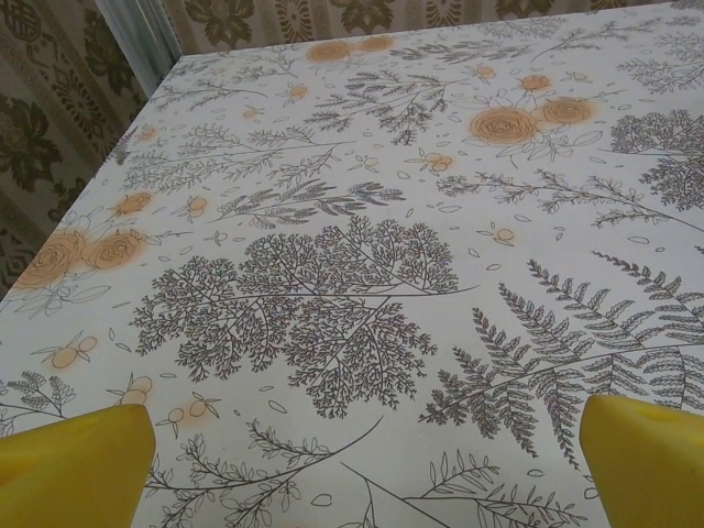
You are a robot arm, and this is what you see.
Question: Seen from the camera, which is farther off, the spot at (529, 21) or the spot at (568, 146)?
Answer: the spot at (529, 21)

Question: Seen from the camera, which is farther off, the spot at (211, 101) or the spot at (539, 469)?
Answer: the spot at (211, 101)

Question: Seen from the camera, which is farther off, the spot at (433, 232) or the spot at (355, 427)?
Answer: the spot at (433, 232)

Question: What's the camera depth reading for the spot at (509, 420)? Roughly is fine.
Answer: about 152mm

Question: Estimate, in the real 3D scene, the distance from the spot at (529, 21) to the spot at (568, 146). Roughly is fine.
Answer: about 174mm

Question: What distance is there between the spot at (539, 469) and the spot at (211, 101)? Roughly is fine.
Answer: about 329mm

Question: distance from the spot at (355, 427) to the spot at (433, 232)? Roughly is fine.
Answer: about 103mm

